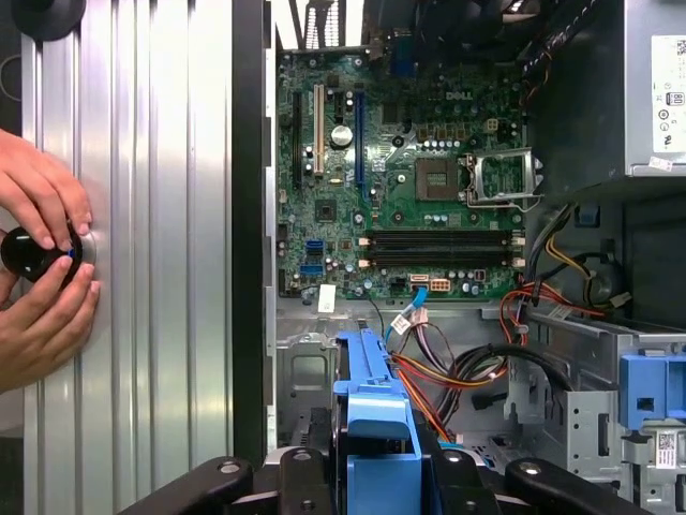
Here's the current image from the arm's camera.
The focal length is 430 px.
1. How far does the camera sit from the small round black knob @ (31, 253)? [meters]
0.398 meters
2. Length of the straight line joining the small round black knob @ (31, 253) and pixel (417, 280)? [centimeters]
37.0 centimeters
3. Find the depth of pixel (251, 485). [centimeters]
10.3 centimeters
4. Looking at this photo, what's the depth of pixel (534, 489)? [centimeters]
10.0 centimeters
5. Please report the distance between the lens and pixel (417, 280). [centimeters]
41.7 centimeters
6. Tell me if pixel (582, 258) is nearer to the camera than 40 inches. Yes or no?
yes
